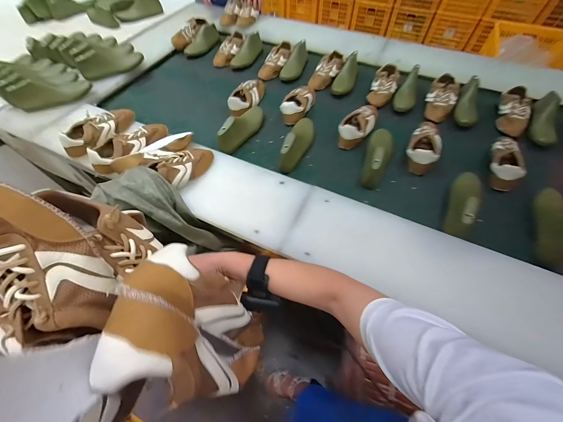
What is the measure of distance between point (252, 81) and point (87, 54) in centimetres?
71.9

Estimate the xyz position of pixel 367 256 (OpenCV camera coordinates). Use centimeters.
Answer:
(28.1, 14.7, 77.1)

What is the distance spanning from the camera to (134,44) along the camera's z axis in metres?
1.23

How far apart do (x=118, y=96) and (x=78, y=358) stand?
1265 mm

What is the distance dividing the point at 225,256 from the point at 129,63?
121.5 centimetres

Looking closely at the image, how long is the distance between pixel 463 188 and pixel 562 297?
0.34 m

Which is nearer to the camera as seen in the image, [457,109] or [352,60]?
[457,109]

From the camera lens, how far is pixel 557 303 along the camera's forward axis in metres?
0.55

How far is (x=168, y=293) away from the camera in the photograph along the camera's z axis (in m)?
0.27

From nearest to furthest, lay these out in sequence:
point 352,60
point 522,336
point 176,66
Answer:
point 522,336 → point 352,60 → point 176,66

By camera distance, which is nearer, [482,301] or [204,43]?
[482,301]

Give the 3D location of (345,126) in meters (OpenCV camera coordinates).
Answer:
(0.223, -0.295, 0.827)

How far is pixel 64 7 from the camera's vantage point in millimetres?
1409

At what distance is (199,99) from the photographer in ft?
3.52

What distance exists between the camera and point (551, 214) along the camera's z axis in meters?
0.73

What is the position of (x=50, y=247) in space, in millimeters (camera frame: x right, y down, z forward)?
(-268, 42, 275)

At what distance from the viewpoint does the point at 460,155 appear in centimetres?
91.4

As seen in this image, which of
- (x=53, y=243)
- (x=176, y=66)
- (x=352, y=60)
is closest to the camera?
(x=53, y=243)

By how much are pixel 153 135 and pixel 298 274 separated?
72.5 cm

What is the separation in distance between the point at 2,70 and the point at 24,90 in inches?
7.30

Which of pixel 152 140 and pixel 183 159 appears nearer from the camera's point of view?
pixel 183 159

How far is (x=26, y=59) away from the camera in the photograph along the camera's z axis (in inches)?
43.25

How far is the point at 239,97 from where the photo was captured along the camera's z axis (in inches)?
38.13
